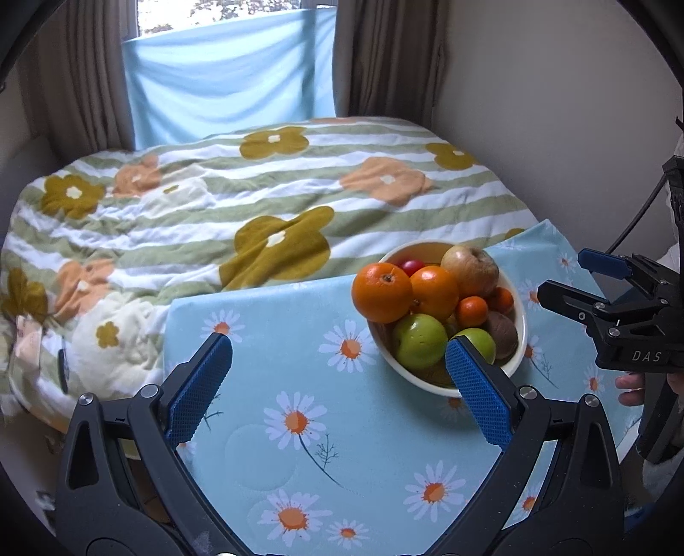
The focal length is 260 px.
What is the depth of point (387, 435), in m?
0.21
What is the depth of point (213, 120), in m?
1.12
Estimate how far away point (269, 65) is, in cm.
102.6
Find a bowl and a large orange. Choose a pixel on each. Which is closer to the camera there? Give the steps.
Bowl: pixel (428, 252), depth ≈ 32.5 cm
Large orange: pixel (381, 288), depth ≈ 22.4 cm
Depths: 22.4 < 32.5
Closer: large orange
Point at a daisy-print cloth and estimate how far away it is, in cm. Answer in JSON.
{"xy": [316, 452], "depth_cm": 19.4}
